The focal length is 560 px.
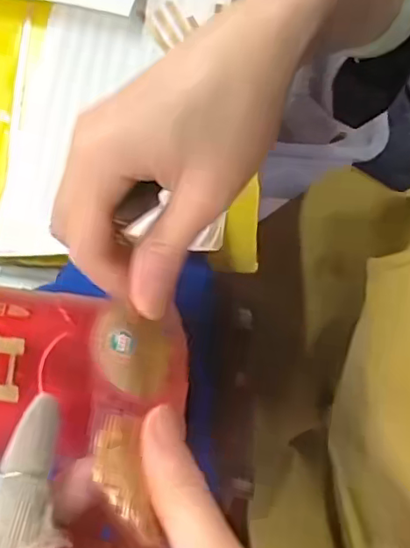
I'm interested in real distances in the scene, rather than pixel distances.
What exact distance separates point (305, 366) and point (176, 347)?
7.45 inches

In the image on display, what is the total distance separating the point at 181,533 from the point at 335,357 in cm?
26.3

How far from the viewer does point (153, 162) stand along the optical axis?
216 mm

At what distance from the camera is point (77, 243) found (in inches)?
9.14

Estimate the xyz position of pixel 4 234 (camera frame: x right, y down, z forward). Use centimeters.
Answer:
(-13.7, -2.7, 36.8)

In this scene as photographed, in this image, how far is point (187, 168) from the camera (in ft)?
0.707

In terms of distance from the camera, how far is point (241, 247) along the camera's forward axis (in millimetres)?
378

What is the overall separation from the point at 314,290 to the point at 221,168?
0.841 ft

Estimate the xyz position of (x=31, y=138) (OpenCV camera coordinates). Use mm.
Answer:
(-128, -100, 392)

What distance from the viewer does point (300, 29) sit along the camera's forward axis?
22.1 centimetres

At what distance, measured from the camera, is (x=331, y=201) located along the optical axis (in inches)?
18.90

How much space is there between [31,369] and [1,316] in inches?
1.07

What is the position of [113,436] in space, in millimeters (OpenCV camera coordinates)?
(-36, 60, 217)

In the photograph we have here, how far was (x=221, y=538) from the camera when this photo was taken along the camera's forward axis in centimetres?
19.5

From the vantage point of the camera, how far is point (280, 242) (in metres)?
0.459

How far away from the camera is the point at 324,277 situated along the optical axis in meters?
0.459

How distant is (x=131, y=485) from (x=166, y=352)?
59mm

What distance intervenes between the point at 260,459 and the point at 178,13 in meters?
0.343
